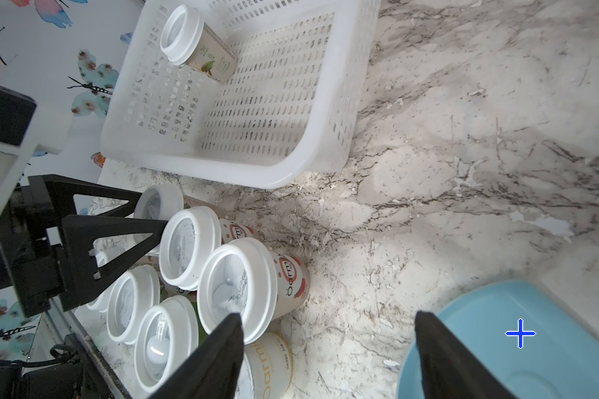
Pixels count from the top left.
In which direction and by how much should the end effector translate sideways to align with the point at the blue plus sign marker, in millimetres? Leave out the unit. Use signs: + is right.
+119
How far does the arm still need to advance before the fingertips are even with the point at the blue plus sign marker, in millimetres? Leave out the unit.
36
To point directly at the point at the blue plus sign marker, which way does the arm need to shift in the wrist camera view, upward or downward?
down
